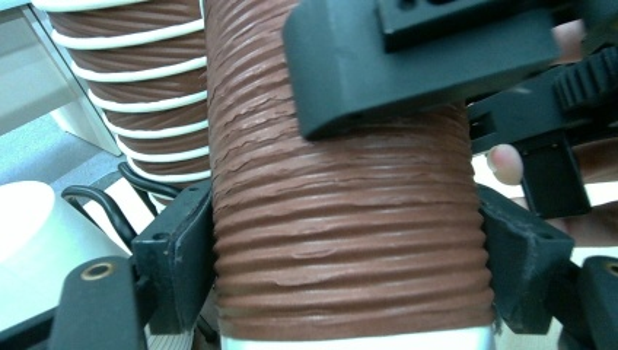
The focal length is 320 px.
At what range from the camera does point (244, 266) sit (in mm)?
61

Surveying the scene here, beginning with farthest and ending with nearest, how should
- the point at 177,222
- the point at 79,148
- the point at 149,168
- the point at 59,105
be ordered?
the point at 79,148 > the point at 59,105 > the point at 149,168 > the point at 177,222

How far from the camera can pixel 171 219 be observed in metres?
0.075

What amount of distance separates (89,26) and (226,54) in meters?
0.091

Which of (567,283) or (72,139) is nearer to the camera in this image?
(567,283)

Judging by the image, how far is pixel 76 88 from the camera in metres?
1.293

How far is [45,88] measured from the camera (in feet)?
3.975

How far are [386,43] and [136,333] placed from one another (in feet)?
0.197

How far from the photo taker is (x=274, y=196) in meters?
0.058

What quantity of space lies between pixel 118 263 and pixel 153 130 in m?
0.099

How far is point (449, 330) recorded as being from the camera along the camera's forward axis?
0.054m

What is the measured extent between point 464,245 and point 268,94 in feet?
0.156

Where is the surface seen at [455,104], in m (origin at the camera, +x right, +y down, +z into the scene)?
(0.030, -0.015, 0.066)

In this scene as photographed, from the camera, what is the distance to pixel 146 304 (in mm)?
66

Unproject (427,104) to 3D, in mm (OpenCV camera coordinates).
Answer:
(20, -12, 53)

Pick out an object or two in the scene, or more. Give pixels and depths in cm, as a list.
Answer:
- cup (341,219): 5.5 cm

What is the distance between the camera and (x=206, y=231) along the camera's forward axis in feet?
0.266

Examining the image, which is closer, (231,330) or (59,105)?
(231,330)
